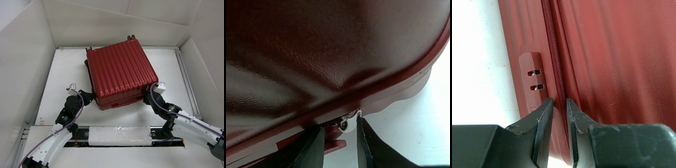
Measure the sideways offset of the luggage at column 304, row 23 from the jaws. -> Left: 7 mm
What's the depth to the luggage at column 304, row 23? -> 67 mm
